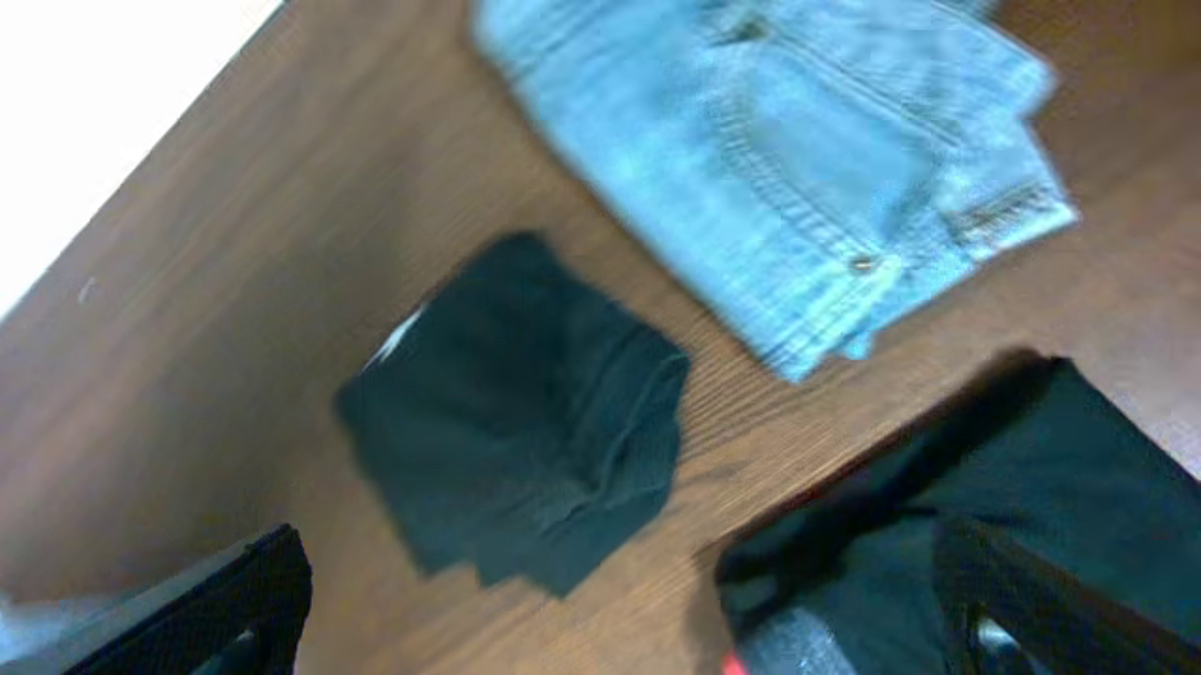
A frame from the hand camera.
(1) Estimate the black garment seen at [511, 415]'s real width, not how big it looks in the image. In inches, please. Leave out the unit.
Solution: 6.2
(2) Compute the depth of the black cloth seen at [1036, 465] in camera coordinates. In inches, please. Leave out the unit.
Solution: 9.1
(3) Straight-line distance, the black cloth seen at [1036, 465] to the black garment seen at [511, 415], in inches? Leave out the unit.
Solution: 8.5
